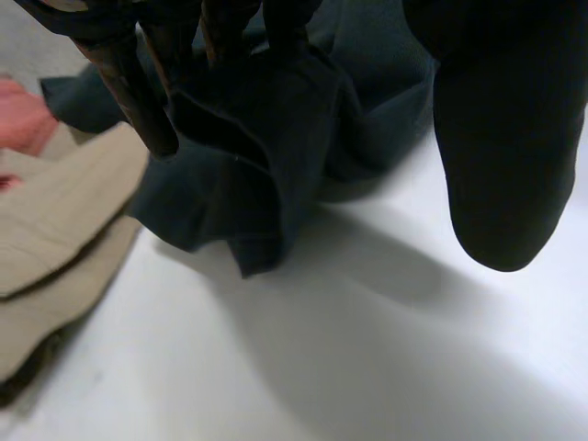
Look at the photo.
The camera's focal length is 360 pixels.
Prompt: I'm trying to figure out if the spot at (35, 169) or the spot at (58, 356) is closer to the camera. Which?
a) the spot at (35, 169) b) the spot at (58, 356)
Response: b) the spot at (58, 356)

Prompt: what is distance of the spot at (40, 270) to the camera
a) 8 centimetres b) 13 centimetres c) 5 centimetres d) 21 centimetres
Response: d) 21 centimetres

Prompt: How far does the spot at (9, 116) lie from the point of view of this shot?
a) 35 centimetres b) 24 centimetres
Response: a) 35 centimetres

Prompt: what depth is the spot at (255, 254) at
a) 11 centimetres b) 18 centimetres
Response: b) 18 centimetres

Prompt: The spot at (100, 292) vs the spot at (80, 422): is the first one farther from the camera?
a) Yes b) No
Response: a) Yes

